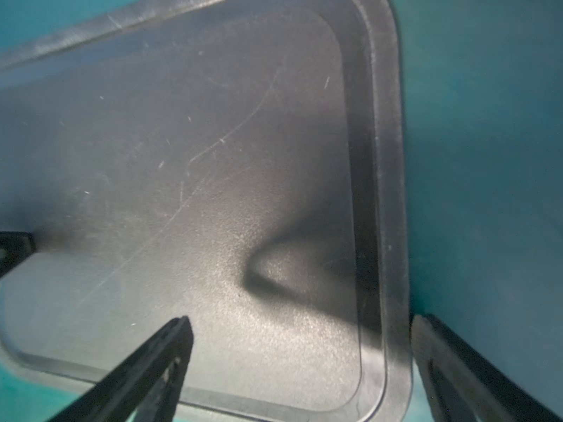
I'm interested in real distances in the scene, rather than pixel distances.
Operator: distance between the spot at (321, 197) and the spot at (120, 296)? Reply in plain English.
Robot: From the spot at (321, 197) to the spot at (120, 296) it is 13.0 centimeters.
Operator: Which of the spot at (24, 232) or the spot at (536, 27) is the shorter distance from the camera? Reply in plain English.
Robot: Of the spot at (24, 232) and the spot at (536, 27), the lower depth value goes to the spot at (536, 27).
Operator: Work out whether the spot at (120, 296) or the spot at (484, 330) is the more distant one. Reply in plain English.
Robot: In terms of distance to the camera, between the spot at (120, 296) and the spot at (484, 330) the larger belongs to the spot at (120, 296).
Operator: i need the depth for the spot at (321, 197)
Reply in plain English.
Robot: From the lens, the spot at (321, 197) is about 10.1 centimeters away.
